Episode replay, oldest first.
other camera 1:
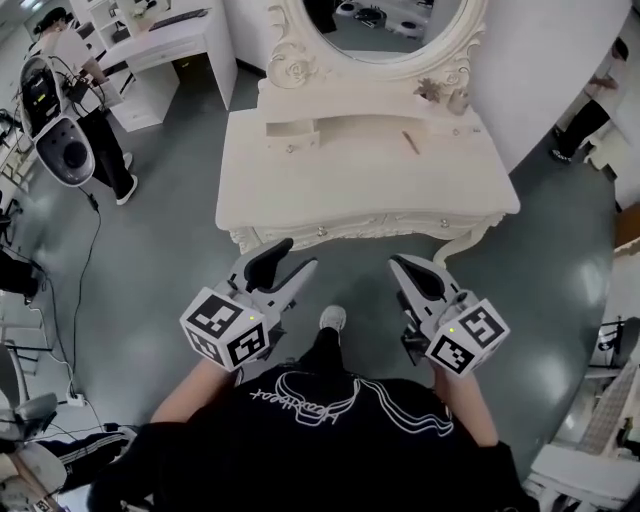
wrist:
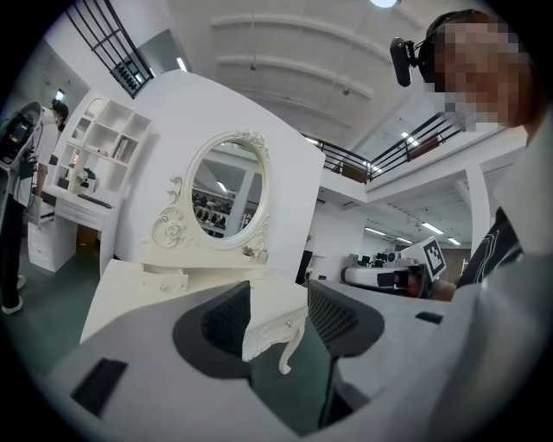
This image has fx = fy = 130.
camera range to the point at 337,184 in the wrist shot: 292 cm.
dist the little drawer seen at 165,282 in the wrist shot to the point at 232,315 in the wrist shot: 42 cm.
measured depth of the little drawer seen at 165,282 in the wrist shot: 31 cm.
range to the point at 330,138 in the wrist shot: 447 cm.
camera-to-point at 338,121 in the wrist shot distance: 403 cm.
